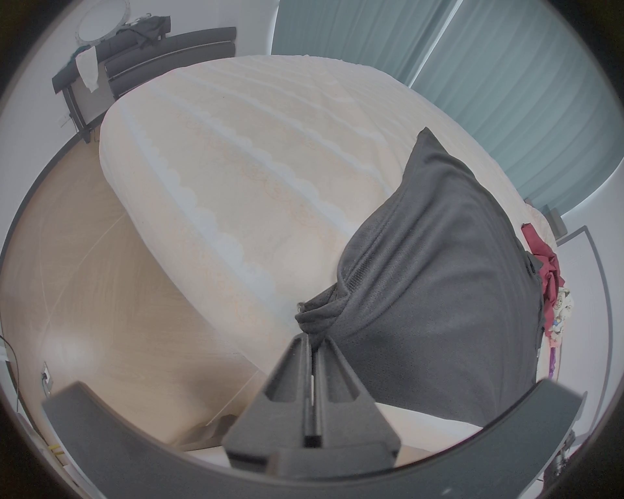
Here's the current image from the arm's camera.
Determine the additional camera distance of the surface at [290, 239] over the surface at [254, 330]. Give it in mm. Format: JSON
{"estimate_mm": 24}
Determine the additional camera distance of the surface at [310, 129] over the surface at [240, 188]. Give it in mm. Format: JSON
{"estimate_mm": 53}
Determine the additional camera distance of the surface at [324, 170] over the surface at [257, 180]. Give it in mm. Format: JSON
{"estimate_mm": 21}
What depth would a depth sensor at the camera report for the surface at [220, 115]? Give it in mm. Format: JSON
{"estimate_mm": 161}
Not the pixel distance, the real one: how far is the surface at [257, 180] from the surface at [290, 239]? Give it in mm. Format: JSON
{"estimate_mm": 61}
